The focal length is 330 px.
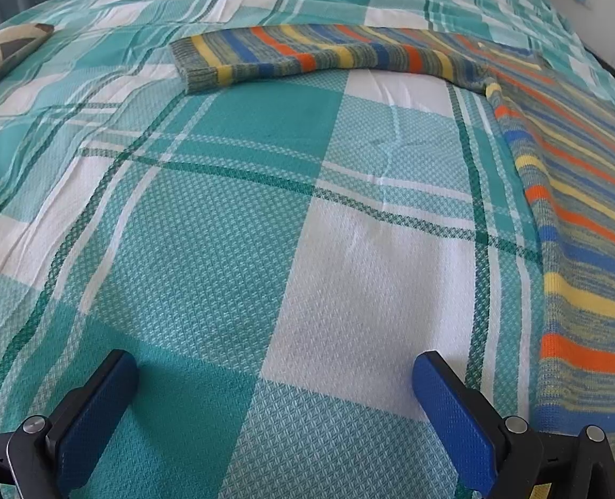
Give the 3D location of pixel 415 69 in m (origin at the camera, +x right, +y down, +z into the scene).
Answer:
(0.084, -0.135, 0.213)

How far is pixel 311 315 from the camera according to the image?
105mm

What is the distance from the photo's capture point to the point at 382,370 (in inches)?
3.81

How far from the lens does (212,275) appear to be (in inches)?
4.35

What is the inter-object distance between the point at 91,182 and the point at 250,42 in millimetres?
172

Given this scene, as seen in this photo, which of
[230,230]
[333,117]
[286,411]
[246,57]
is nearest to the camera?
[286,411]

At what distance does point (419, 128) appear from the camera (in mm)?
174

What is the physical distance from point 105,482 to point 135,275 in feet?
0.24

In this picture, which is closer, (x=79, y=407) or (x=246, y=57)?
(x=79, y=407)

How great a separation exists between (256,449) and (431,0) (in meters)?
0.55

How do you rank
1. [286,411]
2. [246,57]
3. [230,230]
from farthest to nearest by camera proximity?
[246,57] → [230,230] → [286,411]

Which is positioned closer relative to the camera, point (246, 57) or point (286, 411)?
point (286, 411)

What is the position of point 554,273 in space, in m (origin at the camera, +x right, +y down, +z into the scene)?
(0.108, 0.009, 0.114)

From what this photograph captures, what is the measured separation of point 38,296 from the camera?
0.10m

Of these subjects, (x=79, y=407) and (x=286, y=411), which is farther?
(x=286, y=411)

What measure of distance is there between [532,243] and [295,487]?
141mm

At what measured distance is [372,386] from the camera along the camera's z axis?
94 millimetres

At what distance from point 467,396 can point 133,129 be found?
19.4 cm

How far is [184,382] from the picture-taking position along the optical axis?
90 millimetres

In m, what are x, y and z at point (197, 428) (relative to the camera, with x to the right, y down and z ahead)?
(-0.031, 0.053, 0.083)

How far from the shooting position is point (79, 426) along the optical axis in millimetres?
57

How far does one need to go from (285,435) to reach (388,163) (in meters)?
0.13

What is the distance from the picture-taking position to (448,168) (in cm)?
15.5
